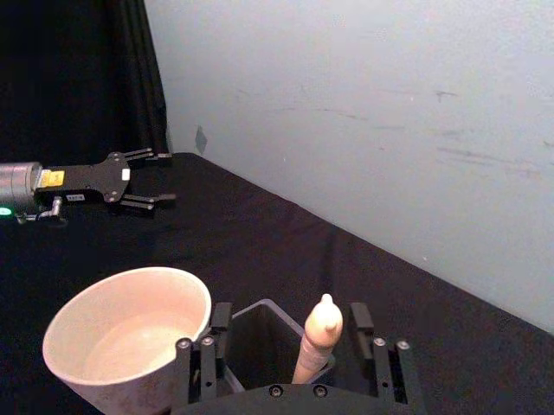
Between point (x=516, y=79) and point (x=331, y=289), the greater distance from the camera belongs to point (x=331, y=289).
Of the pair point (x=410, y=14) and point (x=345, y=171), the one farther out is point (x=345, y=171).
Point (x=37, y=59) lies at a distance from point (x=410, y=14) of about 85.3 centimeters.
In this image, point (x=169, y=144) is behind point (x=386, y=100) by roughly 64.8 centimeters.
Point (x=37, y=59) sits 80.7 centimeters from the camera.
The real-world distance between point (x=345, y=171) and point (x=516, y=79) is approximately 24.2 centimeters.
